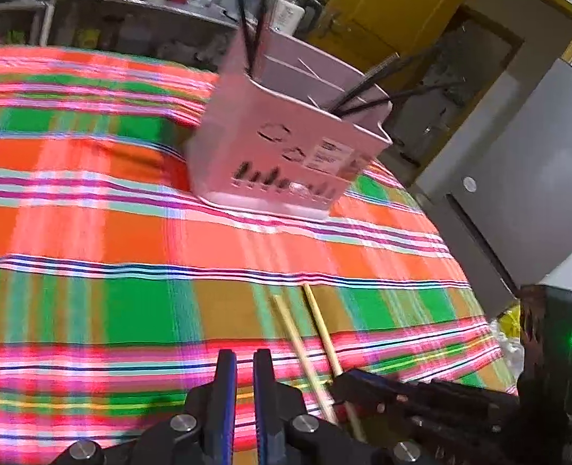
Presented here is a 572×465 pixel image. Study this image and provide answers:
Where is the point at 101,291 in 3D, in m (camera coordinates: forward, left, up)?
(0.163, 0.105, -0.032)

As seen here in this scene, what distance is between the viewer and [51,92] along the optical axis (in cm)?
25.8

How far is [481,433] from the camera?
4.97 inches

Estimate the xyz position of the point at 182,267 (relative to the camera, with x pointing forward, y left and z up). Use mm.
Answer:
(206, 68, -22)

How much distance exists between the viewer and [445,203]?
1174mm

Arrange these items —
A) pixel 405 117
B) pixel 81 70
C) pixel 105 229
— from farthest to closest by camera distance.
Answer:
1. pixel 405 117
2. pixel 81 70
3. pixel 105 229

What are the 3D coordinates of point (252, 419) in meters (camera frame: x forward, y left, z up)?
(0.158, 0.017, -0.102)

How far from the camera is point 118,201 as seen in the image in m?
0.212

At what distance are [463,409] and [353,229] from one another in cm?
22.3

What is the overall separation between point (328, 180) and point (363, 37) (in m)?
1.623

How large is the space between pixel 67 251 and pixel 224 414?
15.2 cm

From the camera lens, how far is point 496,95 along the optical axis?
2317 millimetres

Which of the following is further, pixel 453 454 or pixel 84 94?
pixel 84 94

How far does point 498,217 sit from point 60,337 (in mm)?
1250

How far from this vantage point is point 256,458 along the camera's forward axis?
0.142 metres

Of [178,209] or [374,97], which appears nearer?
[178,209]

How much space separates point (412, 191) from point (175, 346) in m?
3.225

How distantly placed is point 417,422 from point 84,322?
183 mm

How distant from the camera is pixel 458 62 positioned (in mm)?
3087

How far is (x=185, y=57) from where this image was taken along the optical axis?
1383mm

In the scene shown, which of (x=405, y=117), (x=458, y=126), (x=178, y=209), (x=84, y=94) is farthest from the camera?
(x=405, y=117)

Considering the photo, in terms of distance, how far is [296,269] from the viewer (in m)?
0.261

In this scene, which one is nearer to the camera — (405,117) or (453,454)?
(453,454)
